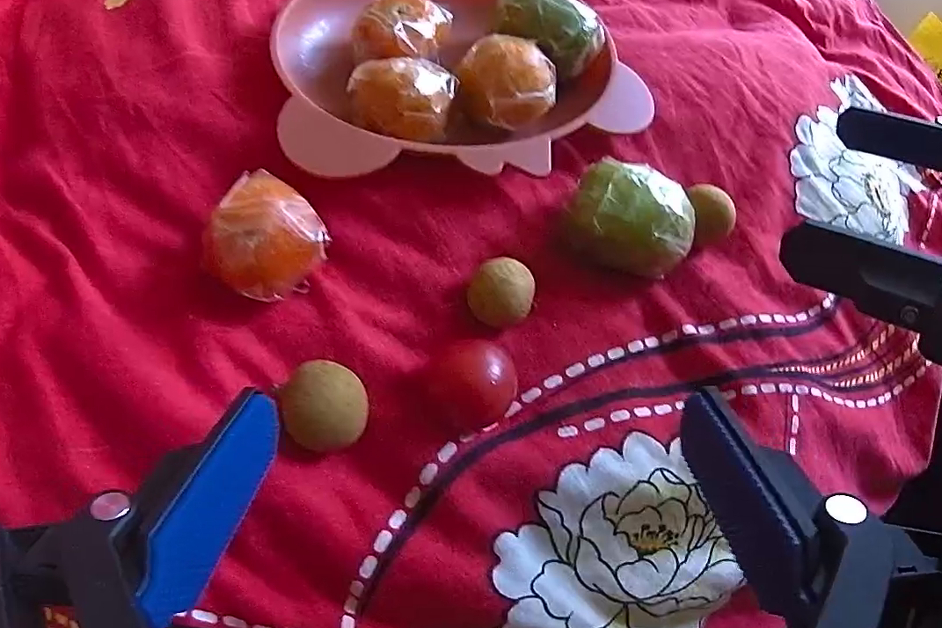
**Suppose another picture is butted against this photo's right edge. Is the small round tan fruit at pixel (322, 399) nearer that shared border than the opposite edge?**
No.

**To switch this shot from landscape to portrait, suppose you rotate it a quarter turn to the right, clockwise. Would the red fruit at pixel (473, 383) then sit below or above the small round tan fruit at pixel (322, 399)?**
Below.

**If this picture were projected onto a screen, which side would the green fruit at pixel (630, 217) be on for the audience in front: left or right?**
Right.

**From the camera's view, the space between the red fruit at pixel (473, 383) and the green fruit at pixel (630, 217) lies on which side of the green fruit at pixel (630, 217), left or right?**
Left.

**In a horizontally flipped print of this photo, which half, left or right, should you tell a friend to check for the part of the pink bowl at pixel (311, 54)?**
Right.

